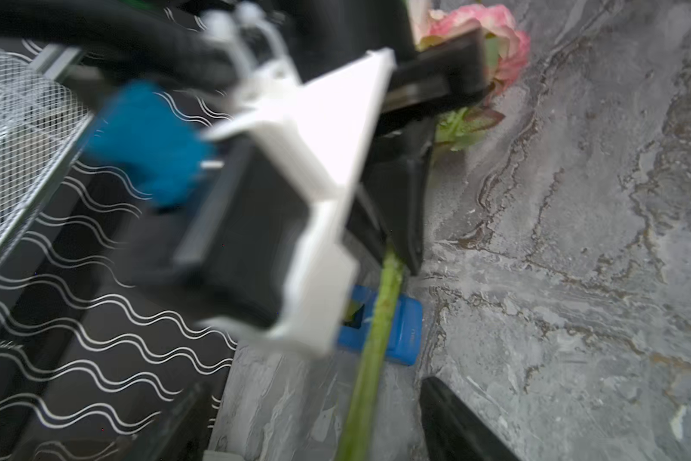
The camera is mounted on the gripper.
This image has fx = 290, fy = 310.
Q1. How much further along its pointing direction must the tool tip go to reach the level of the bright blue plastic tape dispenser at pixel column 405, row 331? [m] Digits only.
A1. 0.104

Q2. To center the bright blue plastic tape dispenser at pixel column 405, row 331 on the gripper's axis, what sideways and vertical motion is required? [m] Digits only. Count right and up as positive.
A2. (0.070, -0.097)

